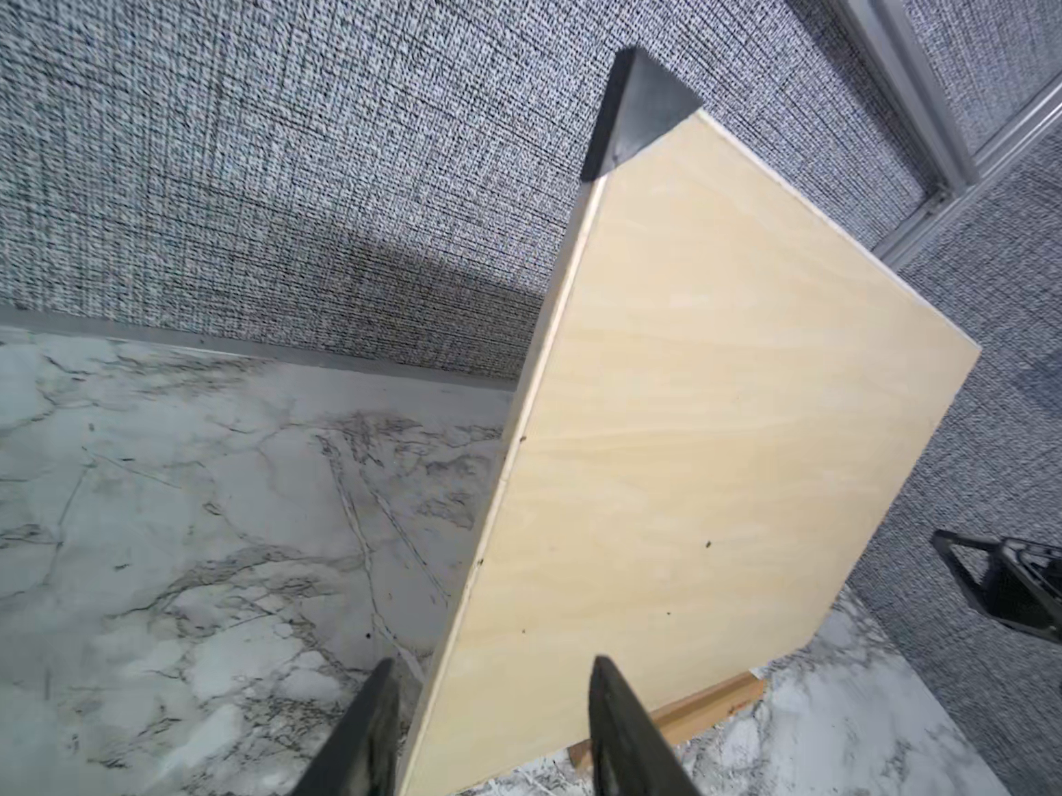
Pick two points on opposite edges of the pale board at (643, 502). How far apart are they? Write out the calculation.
True size ≈ 29.6 cm
Edge pixels: (480, 780), (816, 210)
Apparent size = √((816 − 480)² + (780 − 210)²) = 662 px
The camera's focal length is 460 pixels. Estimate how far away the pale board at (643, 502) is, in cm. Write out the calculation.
Depth = focal length × true size ÷ apparent size = 460 × 29.6 ÷ 662 = 20.6 cm
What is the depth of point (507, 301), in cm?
54.4
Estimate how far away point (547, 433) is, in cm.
16.7
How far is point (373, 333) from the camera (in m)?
0.504
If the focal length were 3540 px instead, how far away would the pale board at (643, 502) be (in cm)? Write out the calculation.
Depth = focal length × true size ÷ apparent size = 3540 × 29.6 ÷ 662 = 158.3 cm
